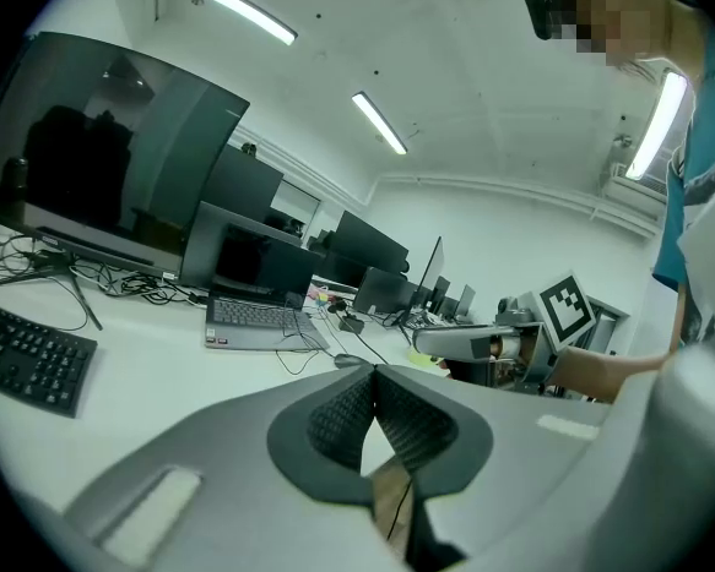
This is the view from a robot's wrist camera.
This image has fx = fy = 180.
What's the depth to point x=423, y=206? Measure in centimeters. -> Approximately 297.8 centimeters.
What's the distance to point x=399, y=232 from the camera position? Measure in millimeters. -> About 3204 millimeters from the camera.
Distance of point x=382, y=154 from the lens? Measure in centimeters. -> It's roughly 313.3 centimeters from the lens.
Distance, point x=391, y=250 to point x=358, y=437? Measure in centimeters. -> About 111.9 centimeters, straight-line.
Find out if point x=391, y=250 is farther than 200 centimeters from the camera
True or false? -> false
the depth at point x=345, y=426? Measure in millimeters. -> 77 millimeters.
